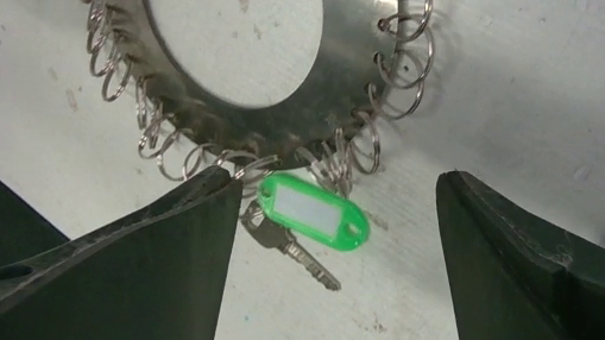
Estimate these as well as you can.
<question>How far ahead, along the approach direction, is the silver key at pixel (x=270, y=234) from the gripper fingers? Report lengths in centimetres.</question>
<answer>Approximately 2.4 cm.</answer>
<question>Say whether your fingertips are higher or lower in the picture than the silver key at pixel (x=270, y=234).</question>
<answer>In the picture, the fingertips appear higher than the silver key at pixel (x=270, y=234).</answer>
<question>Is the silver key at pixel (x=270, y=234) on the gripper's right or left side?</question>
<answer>It's left for the silver key at pixel (x=270, y=234).</answer>
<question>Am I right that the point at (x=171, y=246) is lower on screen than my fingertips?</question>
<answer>Yes.</answer>
